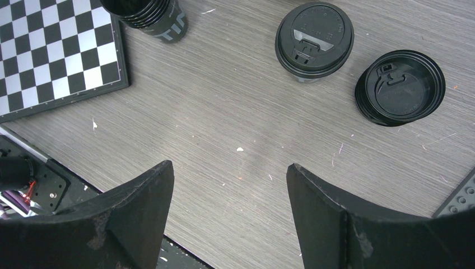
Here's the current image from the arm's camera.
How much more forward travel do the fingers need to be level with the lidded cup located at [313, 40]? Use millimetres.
181
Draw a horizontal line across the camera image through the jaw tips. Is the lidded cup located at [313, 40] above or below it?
above
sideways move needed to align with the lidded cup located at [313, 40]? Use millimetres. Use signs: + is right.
95
